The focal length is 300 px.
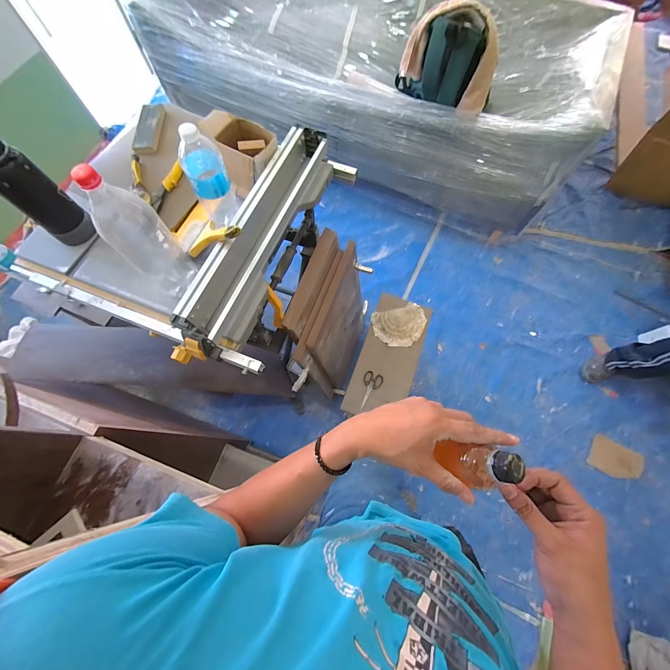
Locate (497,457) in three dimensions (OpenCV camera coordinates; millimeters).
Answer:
(168, 126, 309)

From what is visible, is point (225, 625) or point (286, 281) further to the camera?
point (286, 281)

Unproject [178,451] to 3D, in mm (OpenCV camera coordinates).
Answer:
(-502, 372, 959)

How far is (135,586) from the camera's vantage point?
7.03 inches

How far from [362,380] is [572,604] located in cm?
75.3

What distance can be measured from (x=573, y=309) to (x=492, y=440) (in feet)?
5.408

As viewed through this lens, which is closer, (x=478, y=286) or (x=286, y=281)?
(x=286, y=281)

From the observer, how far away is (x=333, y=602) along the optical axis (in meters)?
0.248

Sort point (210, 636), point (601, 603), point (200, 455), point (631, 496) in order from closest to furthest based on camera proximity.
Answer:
1. point (210, 636)
2. point (601, 603)
3. point (200, 455)
4. point (631, 496)

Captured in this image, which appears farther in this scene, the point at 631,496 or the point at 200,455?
the point at 631,496

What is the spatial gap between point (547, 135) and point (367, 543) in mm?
1461

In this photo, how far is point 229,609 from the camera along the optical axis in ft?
0.657

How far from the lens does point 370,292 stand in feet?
5.315

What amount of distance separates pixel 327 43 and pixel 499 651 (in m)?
2.020

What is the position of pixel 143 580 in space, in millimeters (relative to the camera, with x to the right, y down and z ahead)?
(-118, 151, 185)

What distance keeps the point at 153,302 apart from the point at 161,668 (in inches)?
26.41

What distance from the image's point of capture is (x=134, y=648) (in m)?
0.155

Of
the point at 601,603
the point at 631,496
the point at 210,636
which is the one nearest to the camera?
the point at 210,636

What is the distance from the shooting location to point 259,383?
113.0 centimetres

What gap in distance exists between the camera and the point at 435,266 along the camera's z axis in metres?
1.678

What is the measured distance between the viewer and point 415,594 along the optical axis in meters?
0.295

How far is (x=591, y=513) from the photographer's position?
0.305 metres

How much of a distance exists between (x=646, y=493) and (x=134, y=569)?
6.347ft
